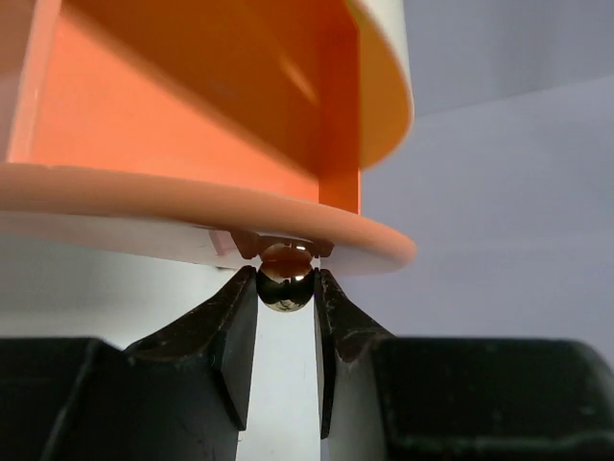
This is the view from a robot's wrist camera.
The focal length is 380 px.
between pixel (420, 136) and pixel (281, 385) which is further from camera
Pixel (420, 136)
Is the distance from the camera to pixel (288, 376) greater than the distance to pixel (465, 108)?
No
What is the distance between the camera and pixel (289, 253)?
About 13.1 cm
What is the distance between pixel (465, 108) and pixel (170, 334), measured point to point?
About 69.0 cm
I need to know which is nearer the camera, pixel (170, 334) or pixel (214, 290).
Pixel (170, 334)
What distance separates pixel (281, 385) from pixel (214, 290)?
About 19.2 cm
